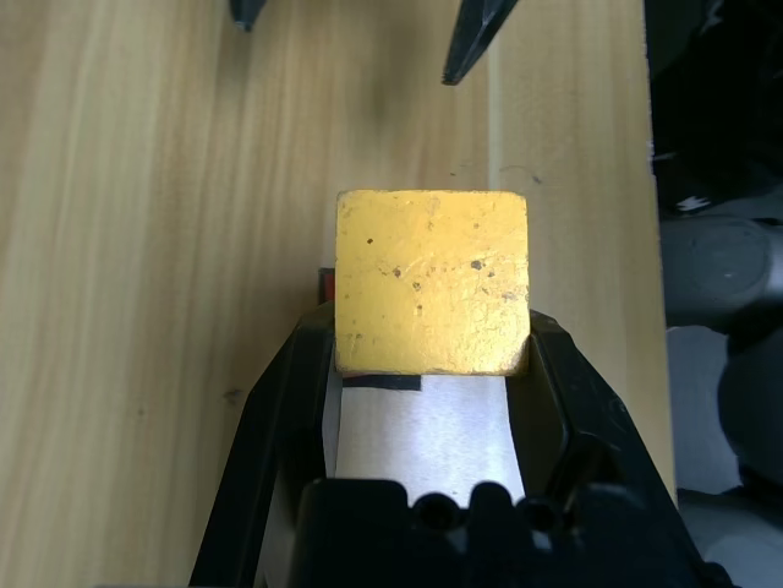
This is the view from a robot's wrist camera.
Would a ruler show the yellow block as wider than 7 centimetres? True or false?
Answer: False
